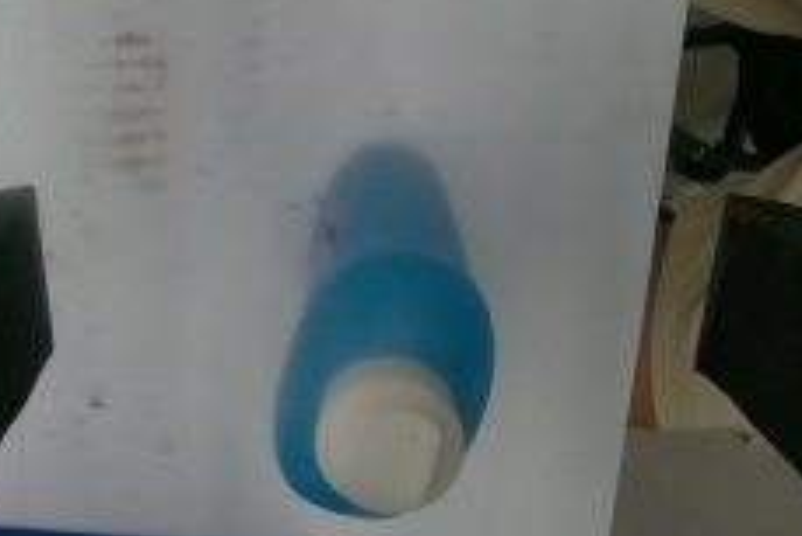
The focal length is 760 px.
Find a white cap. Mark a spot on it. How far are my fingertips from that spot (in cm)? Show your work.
Where the fingertips would meet: pixel (360, 223), depth ~ 11.4 cm
White cap: pixel (390, 432), depth ~ 15.6 cm
Ahead = object depth - fingertip depth = 15.6 - 11.4 = 4.2 cm
Right of the fingertips ~ 1.0 cm
Down from the fingertips ~ 4.6 cm
Straight-line distance = sqrt(ahead**2 + right**2 + down**2) = sqrt(4.2**2 + 1.0**2 + 4.6**2) = 6.3 cm
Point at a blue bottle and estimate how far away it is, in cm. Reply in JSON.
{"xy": [390, 369], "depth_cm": 16.6}
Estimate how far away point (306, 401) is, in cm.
17.8
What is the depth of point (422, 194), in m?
0.287
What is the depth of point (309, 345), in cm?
18.2
